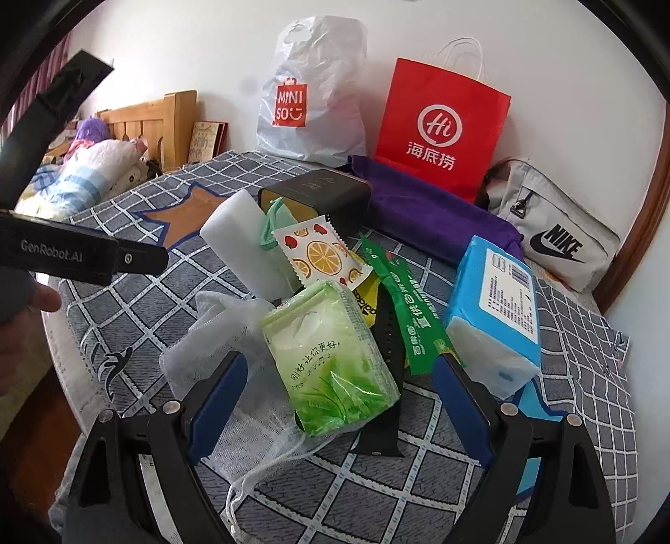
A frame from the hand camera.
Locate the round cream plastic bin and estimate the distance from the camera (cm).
round cream plastic bin not visible
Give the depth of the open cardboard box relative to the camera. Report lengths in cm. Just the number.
not in frame
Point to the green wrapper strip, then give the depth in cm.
(406, 301), 18.3 cm
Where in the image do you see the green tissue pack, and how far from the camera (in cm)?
(331, 359), 12.8 cm
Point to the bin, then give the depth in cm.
not in the image
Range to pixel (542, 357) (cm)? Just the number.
22.7
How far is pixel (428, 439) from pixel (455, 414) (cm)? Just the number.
8.9
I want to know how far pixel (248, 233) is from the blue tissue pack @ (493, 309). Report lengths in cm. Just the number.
19.1
